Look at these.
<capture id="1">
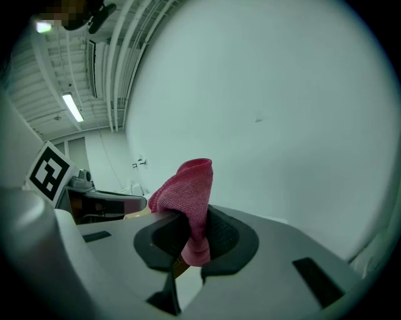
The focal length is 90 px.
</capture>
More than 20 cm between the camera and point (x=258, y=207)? yes
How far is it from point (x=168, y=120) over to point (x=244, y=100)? about 60.4 cm
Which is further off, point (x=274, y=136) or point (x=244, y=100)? point (x=244, y=100)
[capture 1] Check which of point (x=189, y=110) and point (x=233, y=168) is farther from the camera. point (x=189, y=110)
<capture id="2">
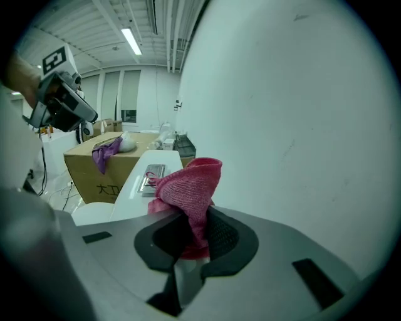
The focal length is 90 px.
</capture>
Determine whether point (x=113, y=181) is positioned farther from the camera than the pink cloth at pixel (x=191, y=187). yes
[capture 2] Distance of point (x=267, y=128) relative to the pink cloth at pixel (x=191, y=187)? about 13.7 cm
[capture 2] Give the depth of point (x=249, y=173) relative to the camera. about 15.7 cm
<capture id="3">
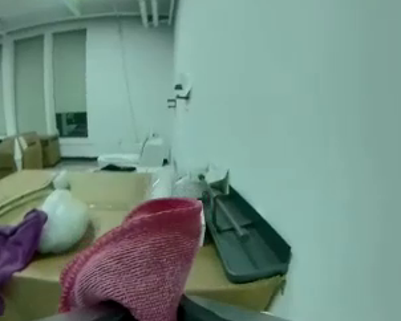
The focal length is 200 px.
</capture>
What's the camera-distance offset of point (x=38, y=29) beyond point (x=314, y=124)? about 257.9 cm
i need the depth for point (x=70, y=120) about 338.7 cm
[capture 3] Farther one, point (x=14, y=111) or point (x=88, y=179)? point (x=14, y=111)
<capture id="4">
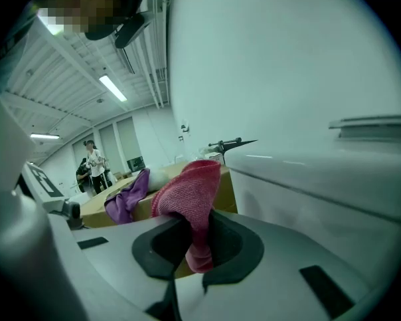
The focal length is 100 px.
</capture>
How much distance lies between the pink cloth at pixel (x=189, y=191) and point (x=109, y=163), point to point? about 466.5 cm
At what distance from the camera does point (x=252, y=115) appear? about 32.9 cm
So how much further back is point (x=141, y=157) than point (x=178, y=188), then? about 342.8 cm
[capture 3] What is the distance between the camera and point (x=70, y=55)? about 316.5 cm
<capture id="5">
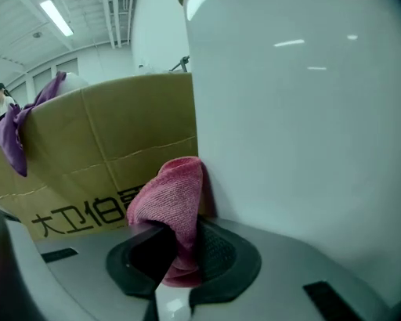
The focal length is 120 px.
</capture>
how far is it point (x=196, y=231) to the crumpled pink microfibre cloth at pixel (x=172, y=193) about 3.8 cm
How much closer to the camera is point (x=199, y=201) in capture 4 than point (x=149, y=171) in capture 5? 12.7 cm
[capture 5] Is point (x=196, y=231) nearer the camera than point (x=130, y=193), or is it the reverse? point (x=196, y=231)
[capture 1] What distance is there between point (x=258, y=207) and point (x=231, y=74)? about 61.7 cm
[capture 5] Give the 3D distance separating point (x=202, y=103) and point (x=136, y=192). about 21.2 cm
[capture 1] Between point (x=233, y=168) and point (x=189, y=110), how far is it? about 42.3 cm
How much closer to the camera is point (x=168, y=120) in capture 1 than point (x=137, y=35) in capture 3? 261.2 cm
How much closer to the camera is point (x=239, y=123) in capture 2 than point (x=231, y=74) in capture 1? 13.7 cm
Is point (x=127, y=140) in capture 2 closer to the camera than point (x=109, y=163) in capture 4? yes
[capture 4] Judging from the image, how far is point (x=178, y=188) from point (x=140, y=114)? about 438.5 cm
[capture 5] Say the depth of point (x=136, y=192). about 21.7 cm
